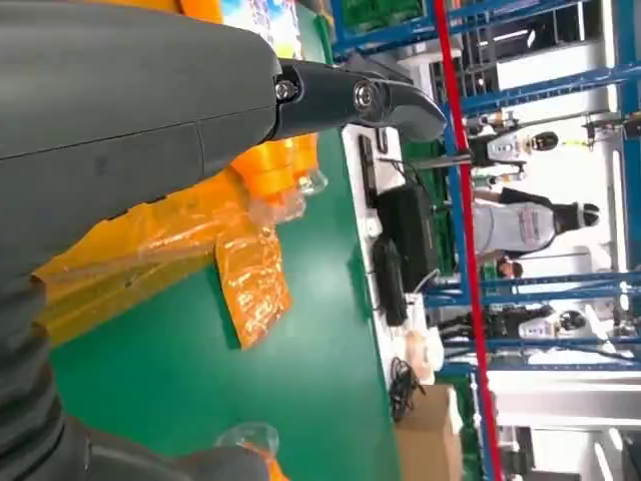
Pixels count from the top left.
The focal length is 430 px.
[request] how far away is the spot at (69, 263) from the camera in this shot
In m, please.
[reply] 0.27 meters
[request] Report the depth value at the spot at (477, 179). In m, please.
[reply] 3.50 meters
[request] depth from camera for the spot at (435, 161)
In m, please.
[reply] 2.06 meters
